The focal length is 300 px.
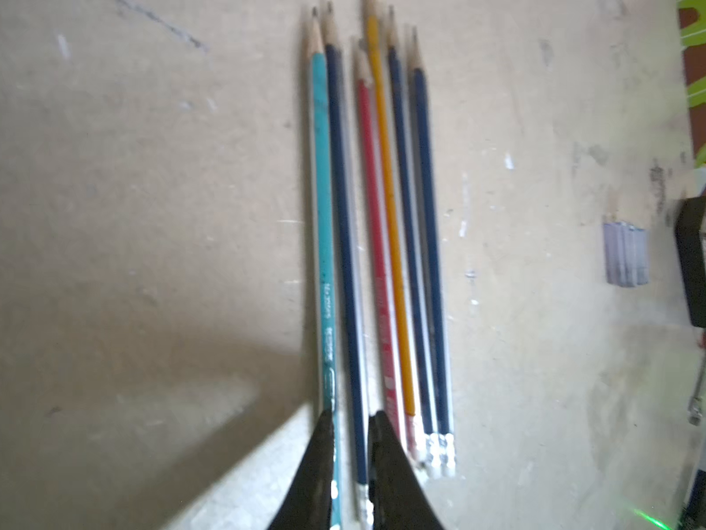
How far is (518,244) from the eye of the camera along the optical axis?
6.95 inches

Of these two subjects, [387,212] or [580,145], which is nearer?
[387,212]

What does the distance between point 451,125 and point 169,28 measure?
118mm

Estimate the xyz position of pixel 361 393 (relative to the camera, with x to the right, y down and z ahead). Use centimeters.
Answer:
(0.3, 4.6, 11.3)

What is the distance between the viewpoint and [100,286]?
77mm

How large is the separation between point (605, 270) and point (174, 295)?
30.0 centimetres

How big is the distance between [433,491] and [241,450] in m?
0.097

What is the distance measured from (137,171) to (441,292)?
118mm

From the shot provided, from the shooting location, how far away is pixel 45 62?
0.071m

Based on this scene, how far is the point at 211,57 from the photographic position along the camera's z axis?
0.090 meters

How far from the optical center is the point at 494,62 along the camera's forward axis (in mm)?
164

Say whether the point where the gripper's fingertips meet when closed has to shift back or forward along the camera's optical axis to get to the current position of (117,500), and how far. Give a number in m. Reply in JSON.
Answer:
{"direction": "back", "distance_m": 0.017}

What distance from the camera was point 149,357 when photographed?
0.083m

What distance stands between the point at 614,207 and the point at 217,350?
1.040ft

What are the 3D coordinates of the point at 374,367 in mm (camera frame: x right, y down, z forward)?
(9, 39, 121)

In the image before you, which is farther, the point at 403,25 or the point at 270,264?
the point at 403,25

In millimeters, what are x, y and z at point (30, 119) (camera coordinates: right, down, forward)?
(-77, -32, 70)

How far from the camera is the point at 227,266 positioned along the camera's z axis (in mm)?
93

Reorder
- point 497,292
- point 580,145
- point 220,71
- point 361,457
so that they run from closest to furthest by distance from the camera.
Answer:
point 220,71, point 361,457, point 497,292, point 580,145

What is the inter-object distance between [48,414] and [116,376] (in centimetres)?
1.4

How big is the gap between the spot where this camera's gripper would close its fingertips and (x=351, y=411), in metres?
0.020

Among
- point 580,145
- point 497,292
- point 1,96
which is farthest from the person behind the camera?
point 580,145

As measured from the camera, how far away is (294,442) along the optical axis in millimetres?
104

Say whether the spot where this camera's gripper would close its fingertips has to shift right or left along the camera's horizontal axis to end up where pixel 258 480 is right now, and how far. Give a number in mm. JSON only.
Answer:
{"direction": "left", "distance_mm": 31}

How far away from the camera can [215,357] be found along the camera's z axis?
0.091 m

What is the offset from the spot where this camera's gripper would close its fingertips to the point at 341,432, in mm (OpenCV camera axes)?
(-4, 10, 18)

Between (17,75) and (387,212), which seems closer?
(17,75)
